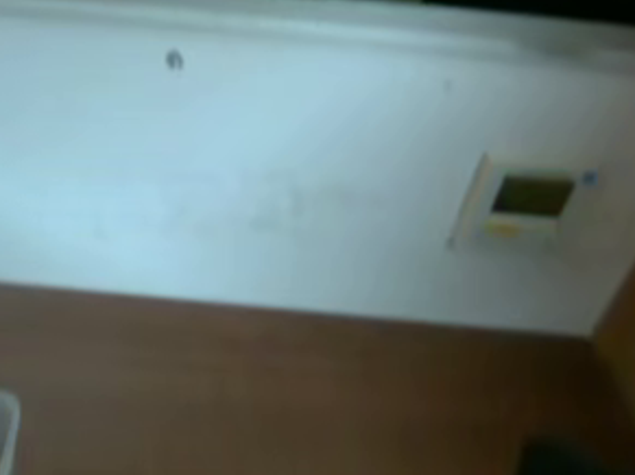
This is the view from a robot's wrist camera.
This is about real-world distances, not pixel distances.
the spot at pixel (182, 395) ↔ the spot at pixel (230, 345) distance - 98 millimetres.
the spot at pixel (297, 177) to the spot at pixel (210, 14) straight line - 210 millimetres.
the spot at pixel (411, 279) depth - 909 millimetres.
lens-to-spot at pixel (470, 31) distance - 727 millimetres.
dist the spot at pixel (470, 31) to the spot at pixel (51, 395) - 575 millimetres.
